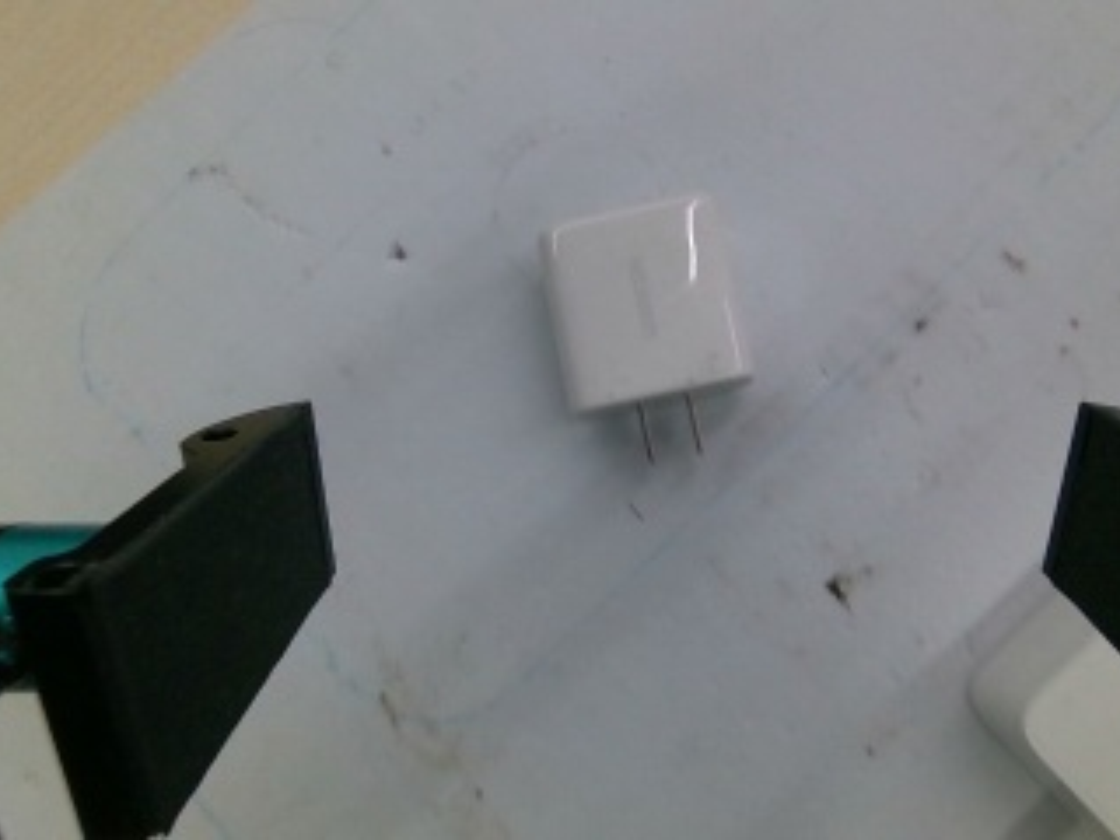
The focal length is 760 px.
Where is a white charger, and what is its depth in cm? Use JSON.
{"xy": [652, 344], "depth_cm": 18.6}
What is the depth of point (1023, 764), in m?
0.194
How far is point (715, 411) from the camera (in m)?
0.211
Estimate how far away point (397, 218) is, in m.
0.222
